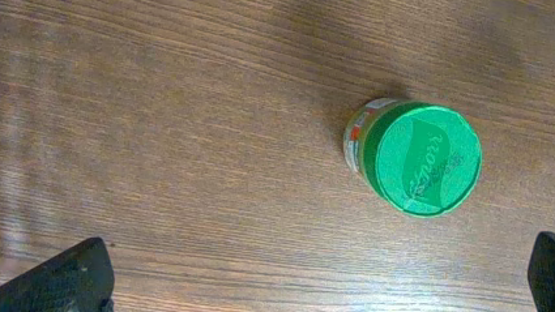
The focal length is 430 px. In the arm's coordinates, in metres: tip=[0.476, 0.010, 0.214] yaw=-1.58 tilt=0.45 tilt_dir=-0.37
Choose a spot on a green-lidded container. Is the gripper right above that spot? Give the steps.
Green-lidded container: at (410, 141)
Going straight down, the gripper lands at: (270, 144)
Error right in the image ≈ 0.075 m
Error up in the image ≈ 0.011 m
Image right, in the arm's axes = (cos(yaw), sin(yaw)) = (cos(-1.58), sin(-1.58)) = (-0.009, -1.000)
Image up, in the arm's axes = (-sin(yaw), cos(yaw)) = (1.000, -0.009)
Move = error right · image right + error up · image up = 0.075 · (-0.009, -1.000) + 0.011 · (1.000, -0.009) = (0.010, -0.075) m
New position = tip + move = (0.476, 0.010) + (0.010, -0.075) = (0.486, -0.065) m
Length of the move = √(0.010² + (-0.075)²) = 0.076 m
Lined up (within 0.02 m)? 0.076 ≥ 0.02, so no
